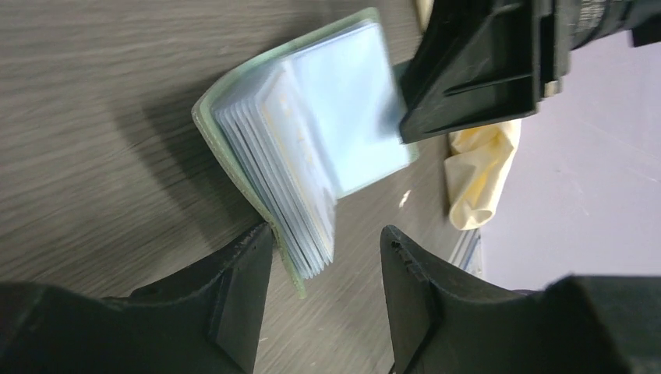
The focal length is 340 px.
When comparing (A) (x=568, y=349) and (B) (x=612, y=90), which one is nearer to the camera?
(A) (x=568, y=349)

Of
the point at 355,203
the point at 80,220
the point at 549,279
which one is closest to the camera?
the point at 80,220

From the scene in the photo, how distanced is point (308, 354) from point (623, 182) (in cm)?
55.1

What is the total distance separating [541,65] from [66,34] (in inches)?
8.99

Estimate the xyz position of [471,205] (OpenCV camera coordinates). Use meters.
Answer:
(0.186, 0.021, 0.444)

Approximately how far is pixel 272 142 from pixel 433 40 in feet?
0.461

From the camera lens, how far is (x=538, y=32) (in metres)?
0.180

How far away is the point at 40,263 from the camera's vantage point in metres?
0.107

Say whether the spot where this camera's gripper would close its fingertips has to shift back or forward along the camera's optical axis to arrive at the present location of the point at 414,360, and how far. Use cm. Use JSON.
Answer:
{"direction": "back", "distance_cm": 6.3}

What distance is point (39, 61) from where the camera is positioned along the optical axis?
0.346ft

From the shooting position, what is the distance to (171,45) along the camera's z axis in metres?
0.141

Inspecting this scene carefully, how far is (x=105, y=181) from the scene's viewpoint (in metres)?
0.122

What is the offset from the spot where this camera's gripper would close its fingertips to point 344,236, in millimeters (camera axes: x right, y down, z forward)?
(14, 18, 110)

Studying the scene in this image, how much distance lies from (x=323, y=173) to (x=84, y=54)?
117 millimetres

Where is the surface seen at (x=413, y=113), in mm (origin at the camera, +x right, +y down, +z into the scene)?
(48, -44, 194)

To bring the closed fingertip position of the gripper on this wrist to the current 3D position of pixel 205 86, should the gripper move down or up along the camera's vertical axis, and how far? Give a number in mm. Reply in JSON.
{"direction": "up", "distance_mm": 65}

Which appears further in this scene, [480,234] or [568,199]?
[480,234]

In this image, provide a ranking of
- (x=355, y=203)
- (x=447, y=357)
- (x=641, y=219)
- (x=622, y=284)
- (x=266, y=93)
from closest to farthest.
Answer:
(x=622, y=284), (x=447, y=357), (x=266, y=93), (x=355, y=203), (x=641, y=219)

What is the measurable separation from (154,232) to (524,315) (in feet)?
0.445

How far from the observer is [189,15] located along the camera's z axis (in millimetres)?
147

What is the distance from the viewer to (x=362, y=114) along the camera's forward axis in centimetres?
19.8

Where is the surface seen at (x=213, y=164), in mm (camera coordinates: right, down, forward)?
(-56, -12, 160)

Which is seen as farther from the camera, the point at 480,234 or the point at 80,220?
the point at 480,234

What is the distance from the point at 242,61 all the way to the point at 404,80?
10.5cm

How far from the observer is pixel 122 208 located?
0.418ft

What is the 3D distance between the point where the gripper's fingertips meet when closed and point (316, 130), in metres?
0.064

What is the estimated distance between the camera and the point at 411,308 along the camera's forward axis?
8.8 cm
